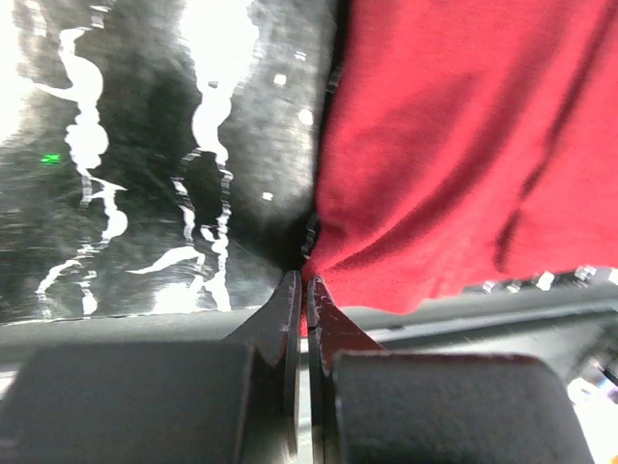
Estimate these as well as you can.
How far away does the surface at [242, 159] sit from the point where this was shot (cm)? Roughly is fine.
That's 12 centimeters.
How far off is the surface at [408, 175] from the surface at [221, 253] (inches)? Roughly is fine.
About 3 inches.
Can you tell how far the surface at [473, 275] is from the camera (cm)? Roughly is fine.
Maybe 21 centimeters.
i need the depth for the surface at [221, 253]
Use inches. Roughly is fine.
5 inches from the camera.
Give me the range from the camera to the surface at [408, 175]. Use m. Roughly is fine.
About 0.15 meters.
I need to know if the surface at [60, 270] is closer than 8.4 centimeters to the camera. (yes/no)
no
